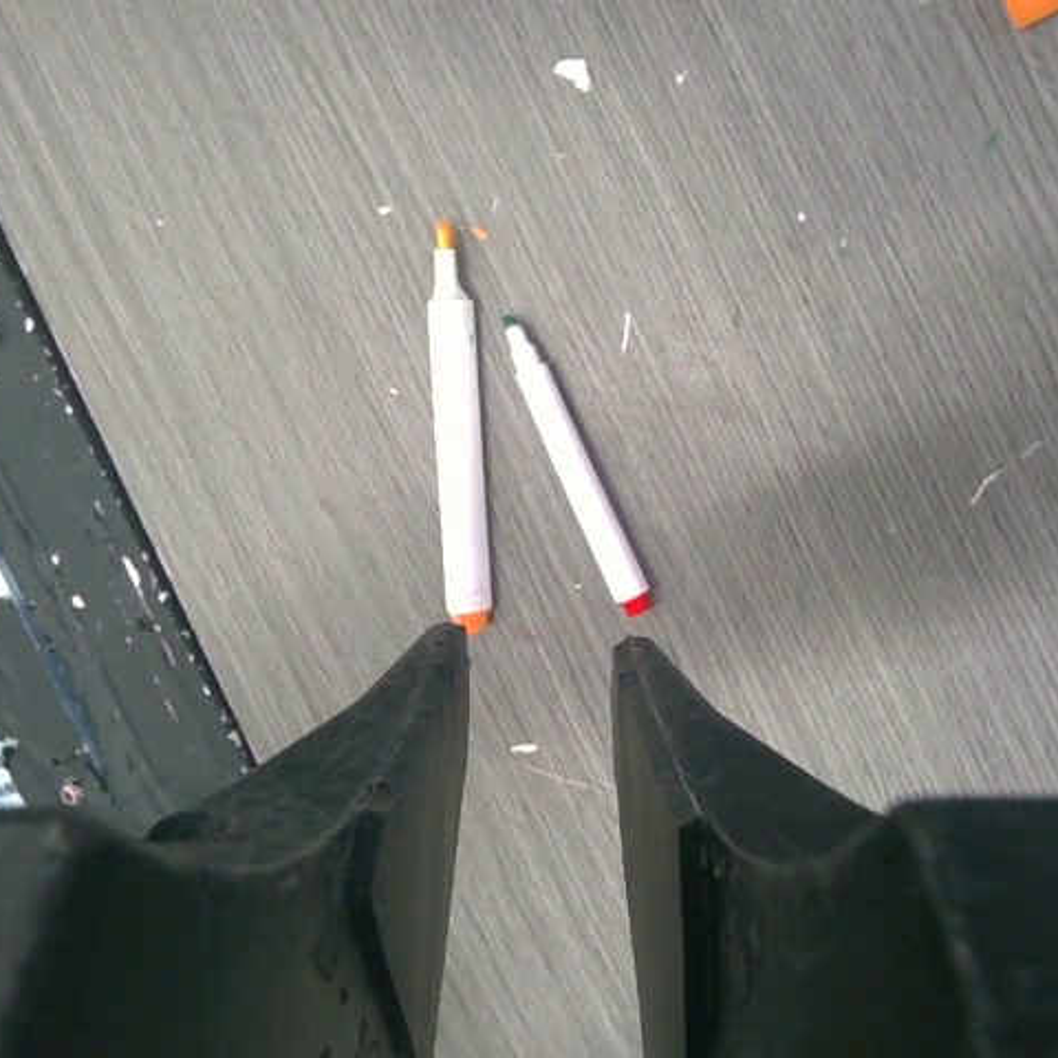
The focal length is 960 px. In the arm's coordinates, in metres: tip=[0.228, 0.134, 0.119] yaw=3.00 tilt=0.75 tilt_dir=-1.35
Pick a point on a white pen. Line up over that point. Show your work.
White pen: at (589, 501)
Going straight down, the gripper lands at: (674, 537)
Gap right in the picture ≈ -0.022 m
Gap up in the picture ≈ 0.009 m
Picture right, in the arm's axes = (cos(yaw), sin(yaw)) = (cos(3.00), sin(3.00)) = (-0.990, 0.141)
Picture up, in the arm's axes = (-sin(yaw), cos(yaw)) = (-0.141, -0.990)
Move = gap right × picture right + gap up × picture up = -0.022 × (-0.990, 0.141) + 0.009 × (-0.141, -0.990) = (0.021, -0.012) m
Goal = tip + move = (0.228, 0.134) + (0.021, -0.012) = (0.249, 0.122) m
Length of the move = √(0.021² + (-0.012)²) = 0.024 m
Lined up before the move (within 0.02 m)? 0.024 ≥ 0.02, so no
